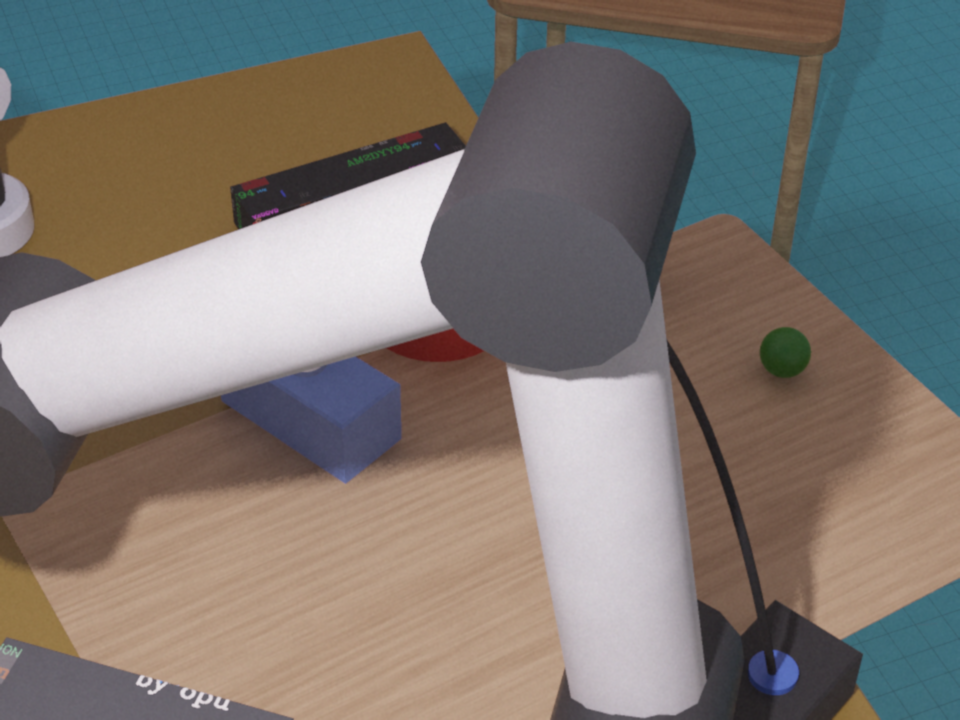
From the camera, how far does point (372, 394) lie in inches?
49.52

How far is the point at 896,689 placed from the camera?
2.091 m

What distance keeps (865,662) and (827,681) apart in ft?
3.447

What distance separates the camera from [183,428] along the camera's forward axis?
1.313 metres

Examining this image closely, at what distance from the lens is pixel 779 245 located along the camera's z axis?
2.445m

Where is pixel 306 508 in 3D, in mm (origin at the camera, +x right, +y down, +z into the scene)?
(-118, 101, 1260)

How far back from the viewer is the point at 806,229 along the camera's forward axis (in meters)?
2.679

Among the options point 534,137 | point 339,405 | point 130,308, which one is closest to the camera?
point 534,137

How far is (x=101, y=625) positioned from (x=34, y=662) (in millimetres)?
290

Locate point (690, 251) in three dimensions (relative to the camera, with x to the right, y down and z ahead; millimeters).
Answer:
(166, -86, 1459)

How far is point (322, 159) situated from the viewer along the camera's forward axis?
58.24 inches

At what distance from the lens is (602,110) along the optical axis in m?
0.731

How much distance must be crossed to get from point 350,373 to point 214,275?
450mm

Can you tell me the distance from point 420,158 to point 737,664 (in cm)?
62.0

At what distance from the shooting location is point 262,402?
129.1 cm

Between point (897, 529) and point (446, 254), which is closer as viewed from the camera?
point (446, 254)

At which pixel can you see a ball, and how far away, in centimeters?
(785, 352), 133.1 centimeters

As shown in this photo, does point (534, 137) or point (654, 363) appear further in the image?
point (654, 363)
